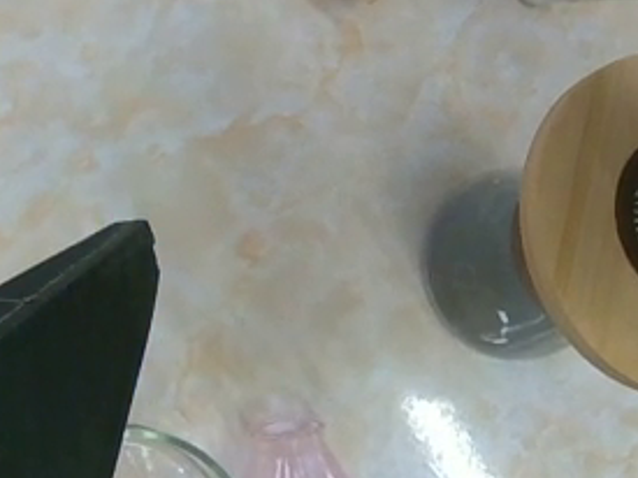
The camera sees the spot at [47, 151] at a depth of thirty-nine centimetres.
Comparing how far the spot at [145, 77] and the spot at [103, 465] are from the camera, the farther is the spot at [145, 77].
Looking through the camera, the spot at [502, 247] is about forty-four centimetres away.
